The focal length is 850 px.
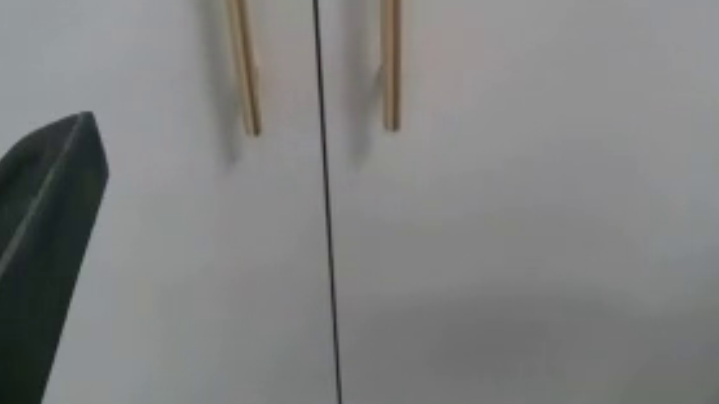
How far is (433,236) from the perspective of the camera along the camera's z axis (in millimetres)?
528

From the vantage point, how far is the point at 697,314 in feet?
1.983

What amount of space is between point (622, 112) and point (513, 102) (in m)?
0.064

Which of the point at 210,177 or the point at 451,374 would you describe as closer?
the point at 210,177

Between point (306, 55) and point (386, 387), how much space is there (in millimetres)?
302

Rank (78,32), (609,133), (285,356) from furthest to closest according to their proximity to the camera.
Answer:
(285,356), (609,133), (78,32)

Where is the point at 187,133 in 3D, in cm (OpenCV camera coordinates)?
(-9.5, -3.8, 45.8)

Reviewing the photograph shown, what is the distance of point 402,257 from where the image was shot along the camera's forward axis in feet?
1.770

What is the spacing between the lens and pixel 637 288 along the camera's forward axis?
1.898 feet

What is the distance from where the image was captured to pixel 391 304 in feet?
1.869

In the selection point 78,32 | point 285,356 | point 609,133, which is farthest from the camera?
point 285,356

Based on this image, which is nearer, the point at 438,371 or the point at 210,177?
the point at 210,177

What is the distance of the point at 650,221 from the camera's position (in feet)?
1.752

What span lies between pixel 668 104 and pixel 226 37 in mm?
246

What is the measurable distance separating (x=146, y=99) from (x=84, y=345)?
0.725ft

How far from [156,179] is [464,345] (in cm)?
25.7

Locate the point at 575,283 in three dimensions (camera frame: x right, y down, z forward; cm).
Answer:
(14.4, 5.4, 56.9)

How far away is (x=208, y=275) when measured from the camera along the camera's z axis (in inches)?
21.22

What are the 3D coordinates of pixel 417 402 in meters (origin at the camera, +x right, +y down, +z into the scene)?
(0.043, 0.153, 0.654)

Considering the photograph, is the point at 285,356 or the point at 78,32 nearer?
the point at 78,32

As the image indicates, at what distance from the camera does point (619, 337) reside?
61.7 centimetres

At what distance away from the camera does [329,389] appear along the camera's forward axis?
634 mm

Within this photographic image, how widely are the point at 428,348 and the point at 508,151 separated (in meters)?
0.186
